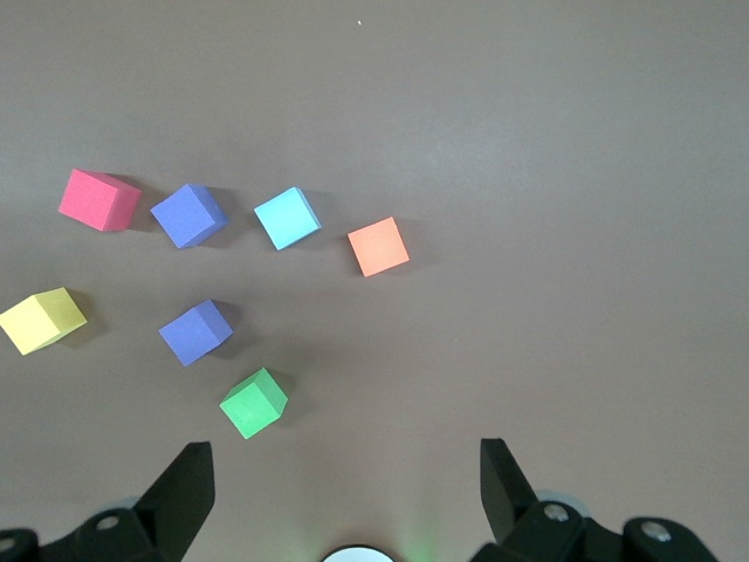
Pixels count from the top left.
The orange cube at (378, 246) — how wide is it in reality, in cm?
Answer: 6.1 cm.
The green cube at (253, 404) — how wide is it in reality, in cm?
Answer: 7.6 cm.
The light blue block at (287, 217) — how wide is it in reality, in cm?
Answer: 6.3 cm.
